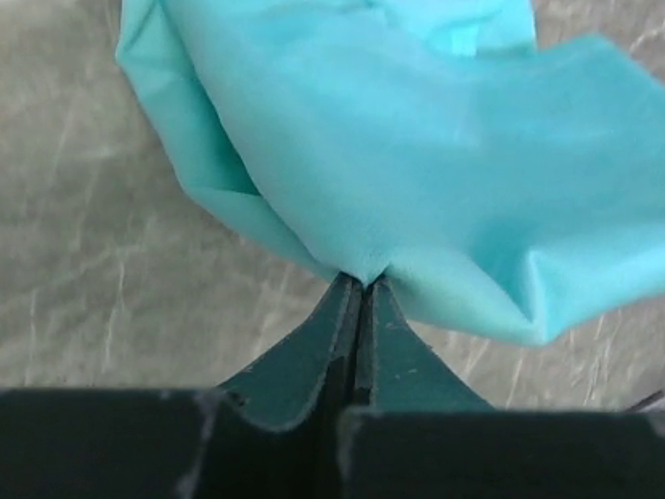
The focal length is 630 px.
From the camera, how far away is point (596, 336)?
19.09 inches

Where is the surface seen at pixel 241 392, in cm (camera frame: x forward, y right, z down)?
(8.0, -1.1, 1.8)

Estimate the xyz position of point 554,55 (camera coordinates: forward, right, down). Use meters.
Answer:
(0.308, 0.114, -0.100)

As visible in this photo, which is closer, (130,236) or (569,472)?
(569,472)

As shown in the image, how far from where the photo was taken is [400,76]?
294mm

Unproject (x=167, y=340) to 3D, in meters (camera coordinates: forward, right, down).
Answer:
(0.286, -0.071, 0.040)

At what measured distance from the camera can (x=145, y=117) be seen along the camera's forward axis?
26.4 cm

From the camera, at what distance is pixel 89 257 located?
0.858 ft

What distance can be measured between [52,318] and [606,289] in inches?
8.12

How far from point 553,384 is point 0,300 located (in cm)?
36.8

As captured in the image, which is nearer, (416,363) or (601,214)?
(416,363)

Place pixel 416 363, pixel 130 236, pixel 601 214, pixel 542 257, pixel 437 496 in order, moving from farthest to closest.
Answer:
pixel 130 236
pixel 601 214
pixel 542 257
pixel 416 363
pixel 437 496

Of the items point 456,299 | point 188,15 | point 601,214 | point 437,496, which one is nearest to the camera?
point 437,496

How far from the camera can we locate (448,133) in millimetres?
269

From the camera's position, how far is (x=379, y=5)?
0.30m

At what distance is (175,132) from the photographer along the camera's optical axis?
0.864ft

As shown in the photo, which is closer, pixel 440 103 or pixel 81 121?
pixel 81 121

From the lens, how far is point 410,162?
0.24 m

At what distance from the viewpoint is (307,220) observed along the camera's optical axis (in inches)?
6.80

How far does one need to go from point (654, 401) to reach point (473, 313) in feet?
1.60

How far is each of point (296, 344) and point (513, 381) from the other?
1.200 feet

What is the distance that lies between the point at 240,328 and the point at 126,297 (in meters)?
0.06

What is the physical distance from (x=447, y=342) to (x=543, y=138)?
0.17 m
